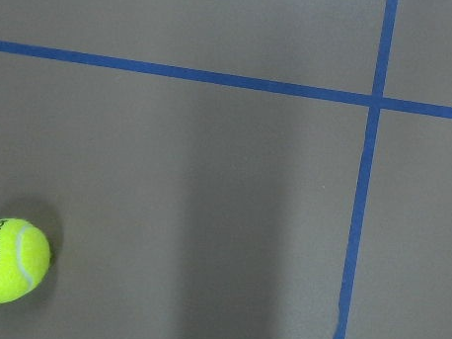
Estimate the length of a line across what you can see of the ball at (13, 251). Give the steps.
True size ~ 6.6 cm
Opposite edges: (13, 218), (13, 299)
Size in the image = 299 - 218 = 81 px
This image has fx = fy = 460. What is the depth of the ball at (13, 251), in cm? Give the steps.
Distance = focal length * true size / size in the image = 460 * 6.6 / 81 = 37.5 cm
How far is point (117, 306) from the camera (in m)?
0.41
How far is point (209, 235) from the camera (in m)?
0.41
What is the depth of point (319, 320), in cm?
40.2
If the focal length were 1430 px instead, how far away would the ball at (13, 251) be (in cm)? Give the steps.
Distance = focal length * true size / size in the image = 1430 * 6.6 / 81 = 116.5 cm
